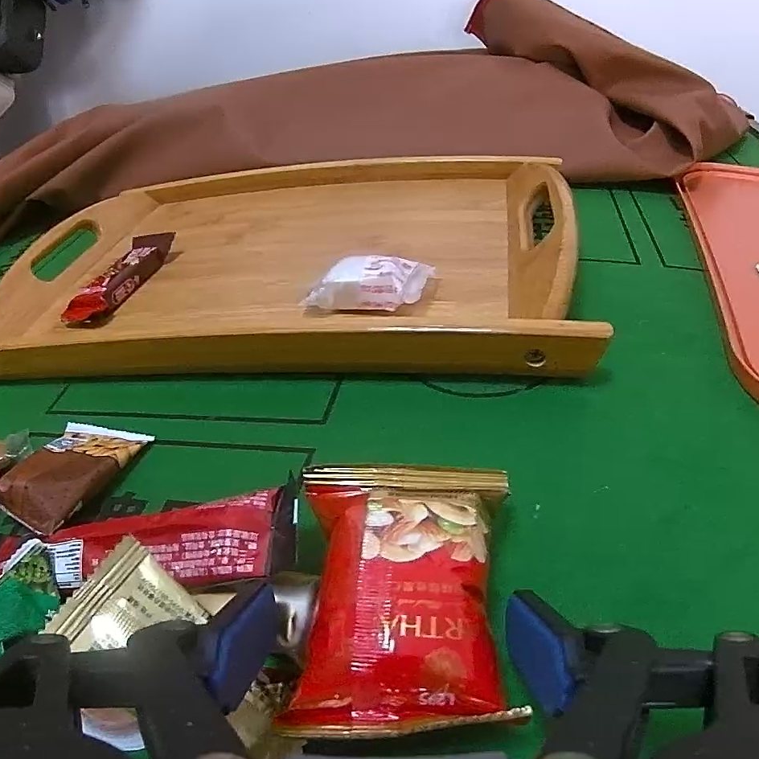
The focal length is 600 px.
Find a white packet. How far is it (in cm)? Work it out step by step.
Location: (369, 284)
Edges: (316, 283), (428, 283)
Apparent size = 428 − 316 = 112 px
Physical size ≈ 5.4 cm
Depth = focal length × physical size / apparent size = 600 × 5.4 / 112 = 28.9 cm
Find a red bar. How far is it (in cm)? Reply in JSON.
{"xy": [120, 278], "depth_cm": 33.0}
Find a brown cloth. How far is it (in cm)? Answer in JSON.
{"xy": [365, 117], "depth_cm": 46.3}
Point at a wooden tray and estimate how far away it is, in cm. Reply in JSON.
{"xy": [276, 354], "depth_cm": 26.3}
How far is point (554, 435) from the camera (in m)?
0.230
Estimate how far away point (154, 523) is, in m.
0.180
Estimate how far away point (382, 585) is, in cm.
14.6
